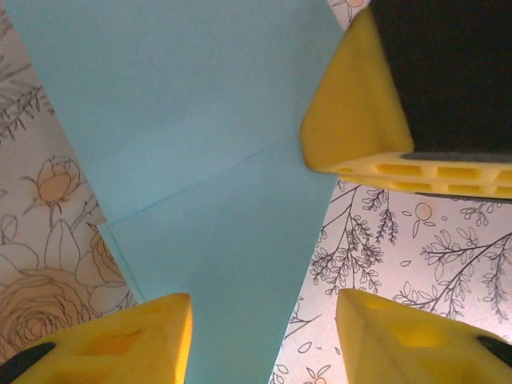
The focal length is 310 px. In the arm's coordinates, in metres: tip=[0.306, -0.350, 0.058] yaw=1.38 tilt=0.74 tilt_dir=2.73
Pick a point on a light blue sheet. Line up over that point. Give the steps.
Light blue sheet: pixel (180, 99)
Spot straight below the gripper: (247, 298)
Gap right in the picture ≈ -0.031 m
Gap up in the picture ≈ 0.088 m
Picture right, in the arm's axes = (cos(yaw), sin(yaw)) = (cos(1.38), sin(1.38)) = (0.190, 0.982)
Picture up, in the arm's axes = (-sin(yaw), cos(yaw)) = (-0.982, 0.190)
Move = gap right × picture right + gap up × picture up = -0.031 × (0.190, 0.982) + 0.088 × (-0.982, 0.190) = (-0.092, -0.014) m
New position = tip + move = (0.306, -0.350) + (-0.092, -0.014) = (0.214, -0.364) m
Distance to move = √((-0.092)² + (-0.014)²) = 0.093 m
Lined up already (within 0.02 m)? 0.093 ≥ 0.02, so no
